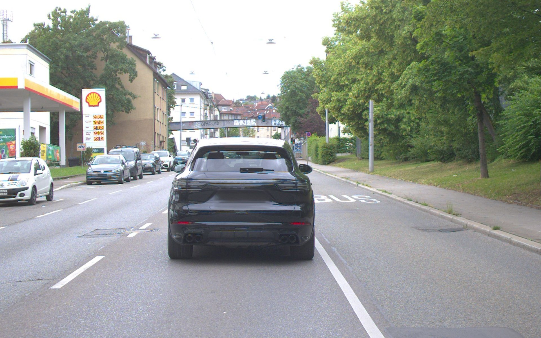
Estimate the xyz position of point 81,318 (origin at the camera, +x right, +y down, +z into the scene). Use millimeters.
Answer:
(-1680, 1363, 8662)

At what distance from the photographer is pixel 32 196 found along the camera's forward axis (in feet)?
94.4

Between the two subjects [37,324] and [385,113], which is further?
[385,113]

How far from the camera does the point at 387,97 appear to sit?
4676cm

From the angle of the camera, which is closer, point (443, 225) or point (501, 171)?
point (443, 225)

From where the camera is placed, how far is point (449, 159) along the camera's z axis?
4586 centimetres

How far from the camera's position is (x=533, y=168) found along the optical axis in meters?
32.0

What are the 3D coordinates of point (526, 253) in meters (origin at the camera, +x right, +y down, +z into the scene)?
(3.81, 1.28, 14.27)

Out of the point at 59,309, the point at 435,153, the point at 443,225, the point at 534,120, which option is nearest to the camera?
the point at 59,309

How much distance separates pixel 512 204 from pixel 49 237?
1123 cm

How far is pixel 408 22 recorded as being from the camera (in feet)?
123

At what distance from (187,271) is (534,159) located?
83.1 ft

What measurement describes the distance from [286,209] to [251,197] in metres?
0.49

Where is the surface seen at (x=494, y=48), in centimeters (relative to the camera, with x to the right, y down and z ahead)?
(597, -309, 2552)

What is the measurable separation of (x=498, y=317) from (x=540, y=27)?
1733 cm

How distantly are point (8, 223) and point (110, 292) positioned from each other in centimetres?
1179

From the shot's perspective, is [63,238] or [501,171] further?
[501,171]

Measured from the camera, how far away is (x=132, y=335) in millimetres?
7952

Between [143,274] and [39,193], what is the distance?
18.2m

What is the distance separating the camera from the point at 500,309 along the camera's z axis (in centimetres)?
929

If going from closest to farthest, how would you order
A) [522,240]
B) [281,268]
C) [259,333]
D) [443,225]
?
[259,333] < [281,268] < [522,240] < [443,225]

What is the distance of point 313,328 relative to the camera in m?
8.33

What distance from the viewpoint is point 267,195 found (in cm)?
1193
